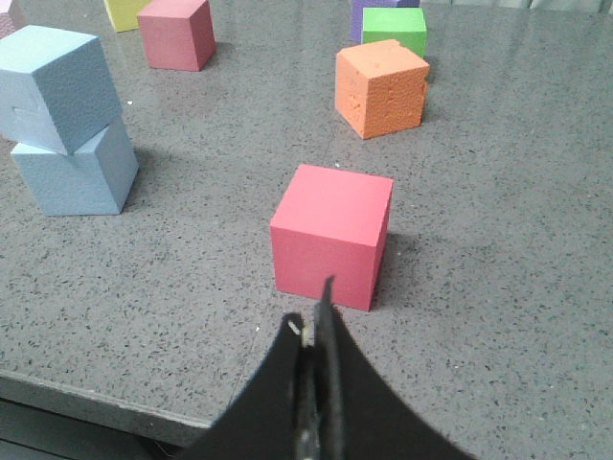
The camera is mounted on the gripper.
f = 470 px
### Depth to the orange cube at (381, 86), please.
About 39.9 cm from the camera.

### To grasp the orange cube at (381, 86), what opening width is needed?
Around 8.4 cm across.

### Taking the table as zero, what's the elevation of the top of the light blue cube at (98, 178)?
It reaches 5.8 cm.

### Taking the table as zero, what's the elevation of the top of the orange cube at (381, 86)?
Its top is 6.1 cm up.

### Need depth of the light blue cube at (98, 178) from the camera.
That's 34.2 cm.

